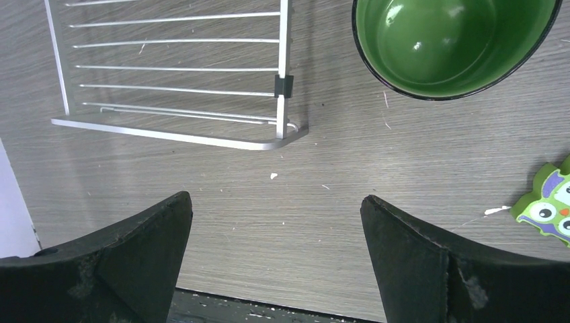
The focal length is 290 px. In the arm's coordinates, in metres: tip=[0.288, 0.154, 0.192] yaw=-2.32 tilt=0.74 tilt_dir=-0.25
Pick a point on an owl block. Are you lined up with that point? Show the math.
Owl block: at (541, 208)
Going straight down, the gripper lands at: (345, 143)
Error right in the picture ~ 0.170 m
Error up in the picture ~ -0.042 m
Picture right, in the arm's axes = (cos(yaw), sin(yaw)) = (cos(-2.32), sin(-2.32)) = (-0.681, -0.732)
Picture up, in the arm's axes = (-sin(yaw), cos(yaw)) = (0.732, -0.681)
Move = error right * picture right + error up * picture up = 0.170 * (-0.681, -0.732) + (-0.042) * (0.732, -0.681) = (-0.147, -0.096) m
Target = tip + move = (0.288, 0.154) + (-0.147, -0.096) = (0.141, 0.058) m
Length of the move = sqrt((-0.147)**2 + (-0.096)**2) = 0.176 m
Lined up (within 0.02 m)? 0.176 >= 0.02, so no
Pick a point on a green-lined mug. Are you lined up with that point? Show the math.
Green-lined mug: at (442, 47)
Going straight down, the gripper lands at: (345, 143)
Error right in the picture ~ 0.081 m
Error up in the picture ~ 0.092 m
Picture right, in the arm's axes = (cos(yaw), sin(yaw)) = (cos(-2.32), sin(-2.32)) = (-0.681, -0.732)
Picture up, in the arm's axes = (-sin(yaw), cos(yaw)) = (0.732, -0.681)
Move = error right * picture right + error up * picture up = 0.081 * (-0.681, -0.732) + 0.092 * (0.732, -0.681) = (0.012, -0.122) m
Target = tip + move = (0.288, 0.154) + (0.012, -0.122) = (0.300, 0.032) m
Length of the move = sqrt(0.012**2 + (-0.122)**2) = 0.123 m
Lined up (within 0.02 m)? 0.123 >= 0.02, so no
